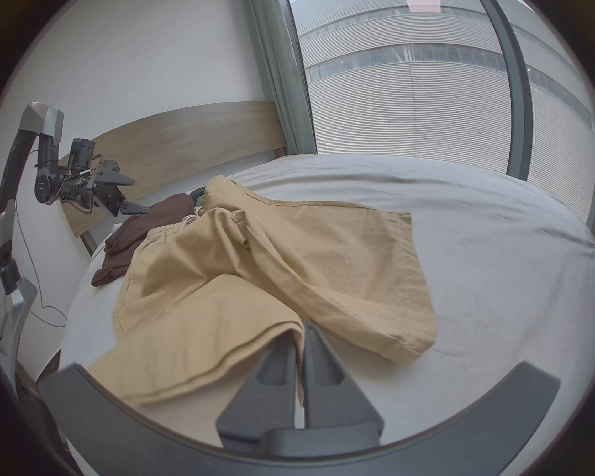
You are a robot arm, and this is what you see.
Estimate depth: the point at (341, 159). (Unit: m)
0.792
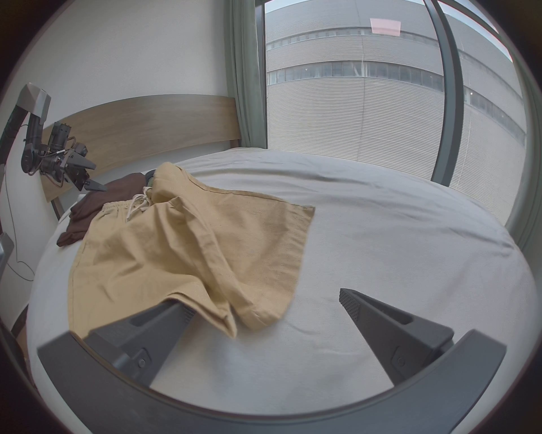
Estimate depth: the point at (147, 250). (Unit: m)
0.173
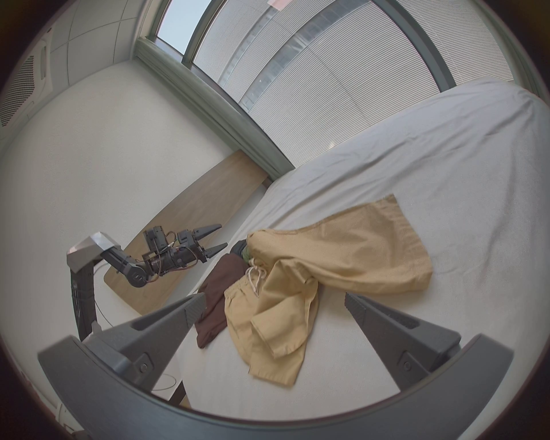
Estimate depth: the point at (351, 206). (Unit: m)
0.371
